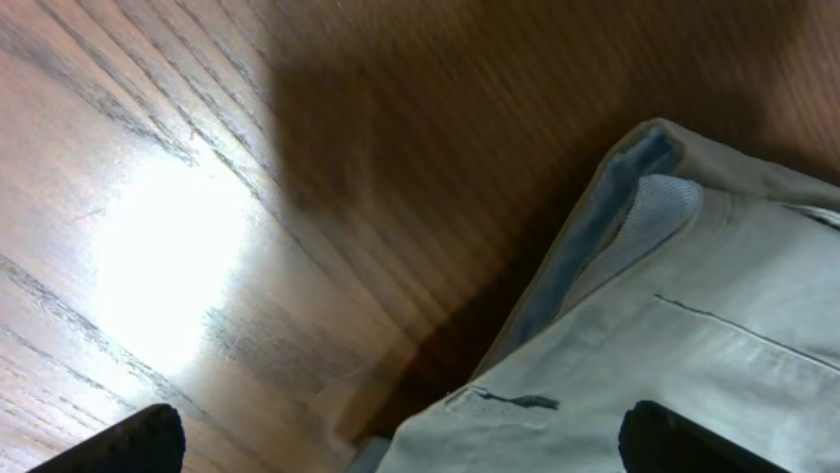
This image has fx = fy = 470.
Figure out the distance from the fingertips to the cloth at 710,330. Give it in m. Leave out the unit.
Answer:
0.134
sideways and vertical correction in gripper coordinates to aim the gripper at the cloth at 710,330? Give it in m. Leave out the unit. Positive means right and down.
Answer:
[0.112, 0.024]
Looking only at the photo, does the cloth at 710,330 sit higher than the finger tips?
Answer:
yes
